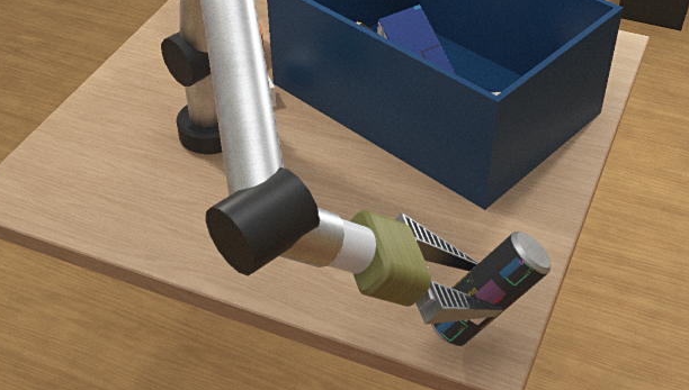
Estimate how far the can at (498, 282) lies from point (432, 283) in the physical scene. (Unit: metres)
0.1
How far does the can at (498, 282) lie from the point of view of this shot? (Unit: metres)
1.0
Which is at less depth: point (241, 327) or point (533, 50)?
point (533, 50)
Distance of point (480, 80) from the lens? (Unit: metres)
1.4
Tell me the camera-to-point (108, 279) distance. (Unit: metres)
2.2
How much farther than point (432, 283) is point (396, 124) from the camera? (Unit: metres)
0.3
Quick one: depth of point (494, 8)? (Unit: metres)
1.4
